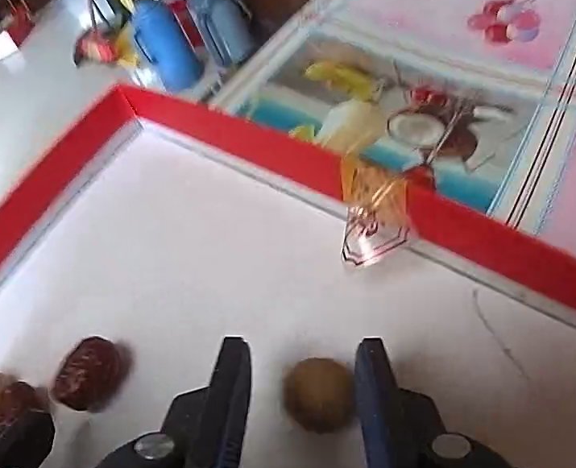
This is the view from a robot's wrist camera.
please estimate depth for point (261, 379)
0.153 meters
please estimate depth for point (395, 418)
0.089 meters
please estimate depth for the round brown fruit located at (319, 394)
0.128 meters
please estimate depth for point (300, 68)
0.239 meters
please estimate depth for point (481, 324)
0.144 meters
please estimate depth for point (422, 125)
0.207 meters
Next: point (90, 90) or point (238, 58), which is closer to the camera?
point (238, 58)
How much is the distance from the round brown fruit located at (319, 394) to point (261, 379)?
0.030 meters
